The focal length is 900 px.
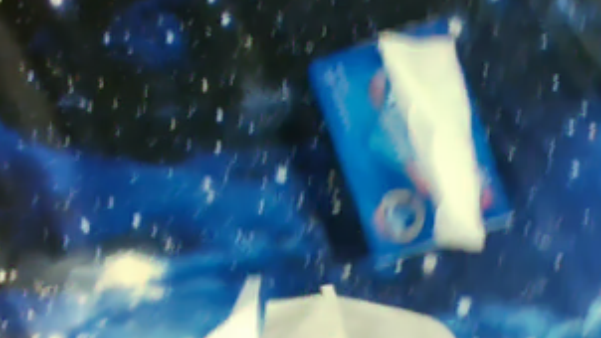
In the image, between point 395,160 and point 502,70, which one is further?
point 502,70

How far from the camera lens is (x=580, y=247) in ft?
1.983

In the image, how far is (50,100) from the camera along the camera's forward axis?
616 mm

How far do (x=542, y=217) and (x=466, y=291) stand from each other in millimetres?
73

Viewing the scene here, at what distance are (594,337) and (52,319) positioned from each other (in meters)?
0.366

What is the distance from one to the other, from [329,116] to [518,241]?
15.9cm

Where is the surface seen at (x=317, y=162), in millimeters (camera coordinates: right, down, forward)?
(11, -5, 610)

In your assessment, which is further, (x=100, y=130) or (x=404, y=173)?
(x=100, y=130)

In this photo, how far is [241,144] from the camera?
0.612 m

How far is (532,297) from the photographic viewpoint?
0.605m

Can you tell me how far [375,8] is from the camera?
612mm

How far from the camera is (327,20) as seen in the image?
0.612 m

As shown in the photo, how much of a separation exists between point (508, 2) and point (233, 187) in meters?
0.226

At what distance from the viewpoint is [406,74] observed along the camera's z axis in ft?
1.803

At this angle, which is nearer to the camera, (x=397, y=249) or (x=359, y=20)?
(x=397, y=249)

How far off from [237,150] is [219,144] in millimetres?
13

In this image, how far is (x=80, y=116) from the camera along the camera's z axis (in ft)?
2.018

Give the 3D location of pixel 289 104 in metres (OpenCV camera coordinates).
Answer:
(-0.007, -0.044, 0.612)

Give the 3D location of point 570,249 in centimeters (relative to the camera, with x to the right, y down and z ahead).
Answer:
(18.5, 5.5, 60.4)

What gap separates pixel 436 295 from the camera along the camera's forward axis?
23.86 inches

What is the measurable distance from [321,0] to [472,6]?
104 mm
